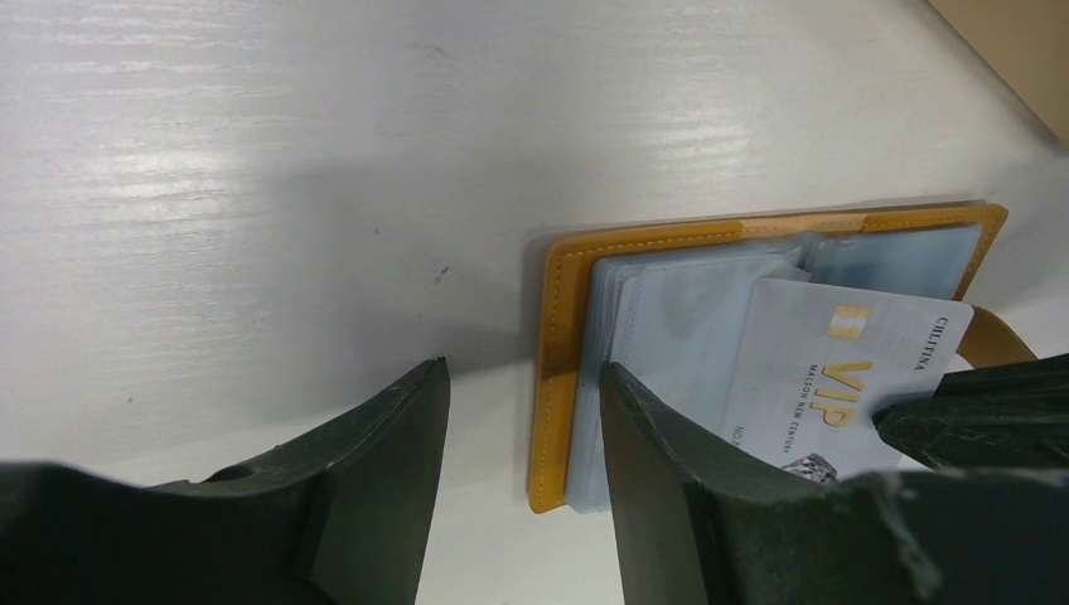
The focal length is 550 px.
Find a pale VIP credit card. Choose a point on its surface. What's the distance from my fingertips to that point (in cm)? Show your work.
Where the fingertips would meet: at (524, 369), depth ≈ 14.9 cm
Pale VIP credit card: at (847, 349), depth ≈ 15.8 cm
Ahead = object depth − fingertip depth = 15.8 − 14.9 = 0.9 cm
Right of the fingertips ≈ 9.3 cm
Down from the fingertips ≈ -0.5 cm
Straight-line distance = √(ahead² + right² + down²) = √(0.9² + 9.3² + (-0.5)²) = 9.4 cm
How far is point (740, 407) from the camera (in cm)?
17.7
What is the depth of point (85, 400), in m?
0.12
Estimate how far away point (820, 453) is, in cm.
17.7
